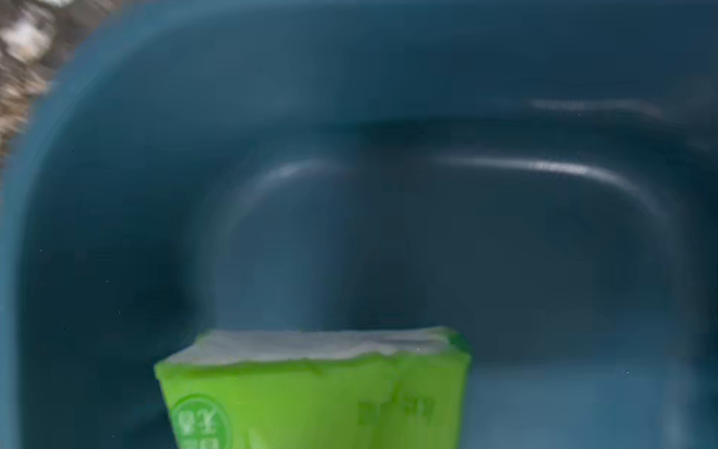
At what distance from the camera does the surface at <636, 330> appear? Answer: 13.6 centimeters.
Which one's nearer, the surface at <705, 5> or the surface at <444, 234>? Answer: The surface at <705, 5>.
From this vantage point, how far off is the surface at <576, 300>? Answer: 13.8 centimeters.
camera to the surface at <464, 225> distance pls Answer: 14.0 centimeters.
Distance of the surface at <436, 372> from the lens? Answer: 7.6 centimeters.
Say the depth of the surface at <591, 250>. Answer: 13.8 centimeters.
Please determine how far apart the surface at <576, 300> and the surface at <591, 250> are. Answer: 1.3 centimeters.
